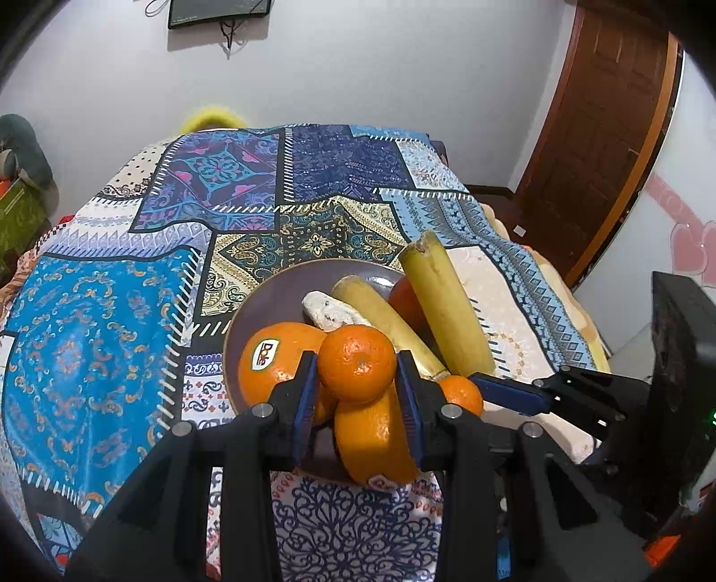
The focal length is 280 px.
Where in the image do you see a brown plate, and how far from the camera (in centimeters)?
(273,295), 21.8 centimeters

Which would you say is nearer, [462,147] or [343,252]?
[343,252]

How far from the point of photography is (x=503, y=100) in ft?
4.158

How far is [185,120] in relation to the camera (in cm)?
81.4

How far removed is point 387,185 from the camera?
15.76 inches

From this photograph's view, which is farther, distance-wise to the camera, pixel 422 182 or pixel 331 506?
pixel 422 182

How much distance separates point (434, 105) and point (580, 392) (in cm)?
152.7

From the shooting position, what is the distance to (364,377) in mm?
102

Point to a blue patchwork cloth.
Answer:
(112,336)

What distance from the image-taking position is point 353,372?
0.333 ft

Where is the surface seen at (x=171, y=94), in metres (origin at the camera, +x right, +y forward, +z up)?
(-0.750, 0.696, 0.778)

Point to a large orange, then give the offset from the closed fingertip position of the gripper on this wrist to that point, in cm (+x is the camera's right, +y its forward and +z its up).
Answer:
[371, 434], offset (0.6, -1.9, -3.0)

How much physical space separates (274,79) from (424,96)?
75.2 centimetres

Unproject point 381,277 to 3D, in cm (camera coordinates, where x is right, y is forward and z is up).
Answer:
(2.0, 25.2, 1.0)

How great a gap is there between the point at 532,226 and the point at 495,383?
204.6 centimetres

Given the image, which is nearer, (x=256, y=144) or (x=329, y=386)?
(x=329, y=386)

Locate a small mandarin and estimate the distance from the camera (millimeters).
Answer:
(356, 363), 102 millimeters

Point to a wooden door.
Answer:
(603,134)

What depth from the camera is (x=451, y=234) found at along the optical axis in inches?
14.26

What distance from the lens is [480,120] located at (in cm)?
134.7

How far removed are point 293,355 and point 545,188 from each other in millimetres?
2151

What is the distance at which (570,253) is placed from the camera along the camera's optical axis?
4.929 ft
